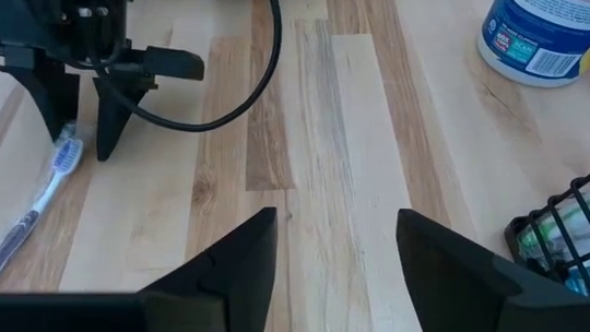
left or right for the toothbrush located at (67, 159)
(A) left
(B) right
A
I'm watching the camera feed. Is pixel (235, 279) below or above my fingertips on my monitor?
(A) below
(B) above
A
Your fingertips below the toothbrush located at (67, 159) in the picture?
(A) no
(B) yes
B
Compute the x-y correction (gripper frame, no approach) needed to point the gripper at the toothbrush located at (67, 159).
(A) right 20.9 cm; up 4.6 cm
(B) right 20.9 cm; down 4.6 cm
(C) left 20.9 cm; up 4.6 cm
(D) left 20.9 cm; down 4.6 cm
D
